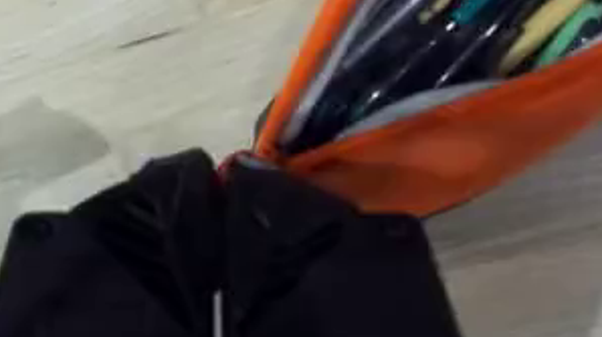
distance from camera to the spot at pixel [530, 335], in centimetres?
approx. 31.6 centimetres

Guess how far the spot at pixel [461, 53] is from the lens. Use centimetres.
approx. 25.2 centimetres

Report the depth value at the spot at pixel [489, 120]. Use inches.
approx. 9.1 inches

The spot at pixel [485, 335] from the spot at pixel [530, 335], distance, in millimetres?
approx. 17 millimetres

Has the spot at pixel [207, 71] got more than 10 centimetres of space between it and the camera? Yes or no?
yes

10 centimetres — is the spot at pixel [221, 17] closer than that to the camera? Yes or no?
no

